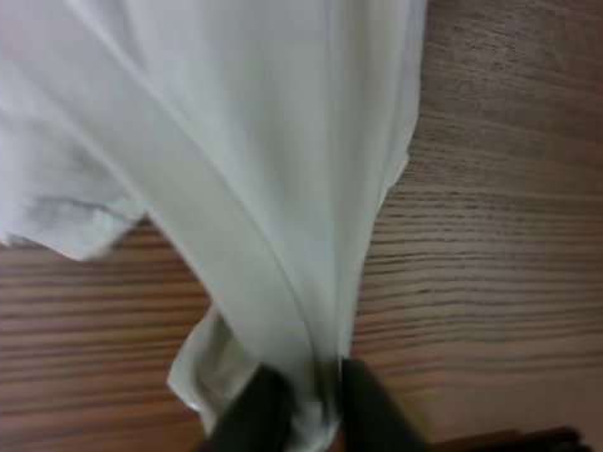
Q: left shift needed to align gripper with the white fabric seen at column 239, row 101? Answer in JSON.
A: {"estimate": true}
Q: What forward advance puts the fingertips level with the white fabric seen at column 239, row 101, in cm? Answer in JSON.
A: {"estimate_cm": 7.4}
